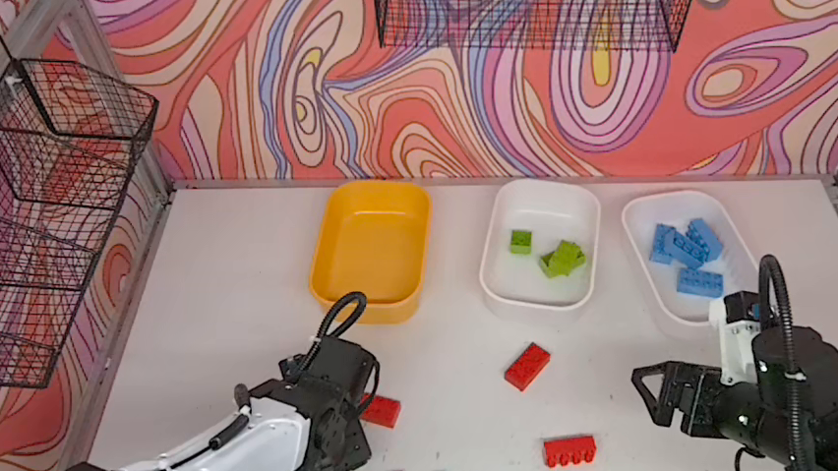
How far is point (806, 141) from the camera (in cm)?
124.3
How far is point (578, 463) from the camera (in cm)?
91.4
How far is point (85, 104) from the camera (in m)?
1.000
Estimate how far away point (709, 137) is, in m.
1.235
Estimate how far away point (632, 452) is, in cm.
92.4
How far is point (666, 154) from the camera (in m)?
1.263
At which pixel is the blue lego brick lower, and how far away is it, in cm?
(694, 250), 111.6 cm
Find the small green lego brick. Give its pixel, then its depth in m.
(568, 257), 1.089 m
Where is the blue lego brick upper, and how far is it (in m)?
(667, 244), 1.114 m
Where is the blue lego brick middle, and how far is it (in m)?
(696, 283), 1.085 m
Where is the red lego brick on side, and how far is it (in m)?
(557, 451), 0.900 m
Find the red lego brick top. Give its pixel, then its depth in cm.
(522, 374), 99.0 cm
